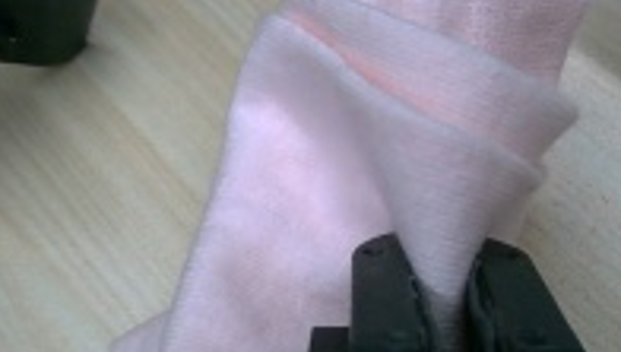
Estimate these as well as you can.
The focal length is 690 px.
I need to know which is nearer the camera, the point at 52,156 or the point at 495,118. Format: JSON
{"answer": "point at 495,118"}
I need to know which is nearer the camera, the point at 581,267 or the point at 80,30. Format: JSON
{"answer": "point at 581,267"}
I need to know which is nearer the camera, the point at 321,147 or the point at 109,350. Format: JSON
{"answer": "point at 321,147"}
